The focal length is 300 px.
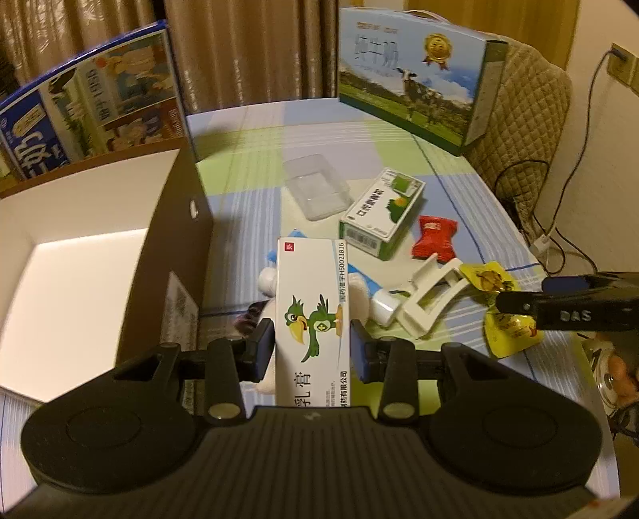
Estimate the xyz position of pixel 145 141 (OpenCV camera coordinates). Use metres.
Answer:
(-0.236, -0.158, 0.352)

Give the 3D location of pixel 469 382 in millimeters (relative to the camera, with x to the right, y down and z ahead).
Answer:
(42, 34, 66)

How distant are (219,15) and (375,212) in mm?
1308

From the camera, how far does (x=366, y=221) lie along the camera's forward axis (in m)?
0.295

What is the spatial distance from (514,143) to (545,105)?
0.472ft

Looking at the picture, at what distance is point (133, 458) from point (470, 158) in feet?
2.401

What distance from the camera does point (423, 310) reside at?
23.7 cm

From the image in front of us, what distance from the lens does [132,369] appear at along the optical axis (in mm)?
74

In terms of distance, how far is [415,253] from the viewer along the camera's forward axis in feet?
0.970

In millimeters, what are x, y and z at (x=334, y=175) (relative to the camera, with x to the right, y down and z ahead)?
(30, -104, 389)

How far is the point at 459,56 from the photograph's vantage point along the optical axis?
0.313 m

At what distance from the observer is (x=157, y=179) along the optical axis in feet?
0.913

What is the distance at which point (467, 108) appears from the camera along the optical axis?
35.7 cm

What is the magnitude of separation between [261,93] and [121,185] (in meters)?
1.297

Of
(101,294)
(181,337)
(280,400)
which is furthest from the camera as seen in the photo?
(101,294)

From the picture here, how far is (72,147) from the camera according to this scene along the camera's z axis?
0.952ft

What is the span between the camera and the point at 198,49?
108.2cm

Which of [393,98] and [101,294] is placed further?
[393,98]

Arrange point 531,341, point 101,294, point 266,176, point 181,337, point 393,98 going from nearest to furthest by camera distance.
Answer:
point 181,337, point 531,341, point 101,294, point 266,176, point 393,98

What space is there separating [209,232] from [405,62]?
389 mm

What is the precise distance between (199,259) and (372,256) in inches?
6.83

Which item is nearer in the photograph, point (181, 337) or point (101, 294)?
point (181, 337)

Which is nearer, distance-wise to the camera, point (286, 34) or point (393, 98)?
point (393, 98)
